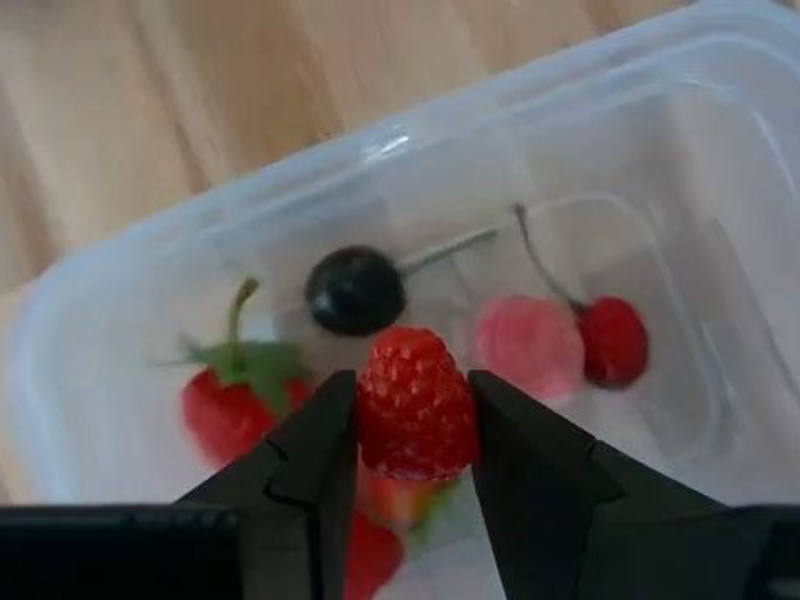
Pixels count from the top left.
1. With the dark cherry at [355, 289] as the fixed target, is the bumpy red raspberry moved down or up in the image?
Up.
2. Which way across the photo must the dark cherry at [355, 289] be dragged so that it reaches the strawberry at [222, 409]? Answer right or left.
Left.
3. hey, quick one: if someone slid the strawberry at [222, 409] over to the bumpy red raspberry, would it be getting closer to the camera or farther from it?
Closer.
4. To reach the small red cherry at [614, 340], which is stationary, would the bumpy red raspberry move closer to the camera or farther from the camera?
Farther.
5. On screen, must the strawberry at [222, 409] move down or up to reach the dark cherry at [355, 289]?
Up.
